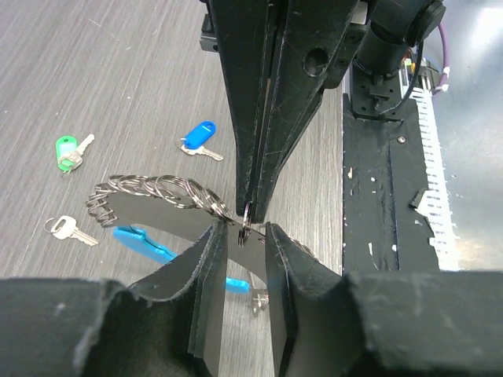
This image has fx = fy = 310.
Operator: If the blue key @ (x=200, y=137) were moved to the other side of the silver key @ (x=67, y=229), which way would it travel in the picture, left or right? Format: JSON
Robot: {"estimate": "left"}
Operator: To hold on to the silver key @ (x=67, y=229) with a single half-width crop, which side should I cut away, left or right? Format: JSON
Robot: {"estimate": "right"}
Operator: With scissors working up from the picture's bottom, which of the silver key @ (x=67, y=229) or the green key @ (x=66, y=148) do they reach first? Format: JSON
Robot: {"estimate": "the silver key"}
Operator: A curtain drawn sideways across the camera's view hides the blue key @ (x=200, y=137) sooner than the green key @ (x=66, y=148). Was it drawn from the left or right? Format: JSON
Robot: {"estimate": "right"}
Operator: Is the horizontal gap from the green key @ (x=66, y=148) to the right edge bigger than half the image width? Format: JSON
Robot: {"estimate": "yes"}
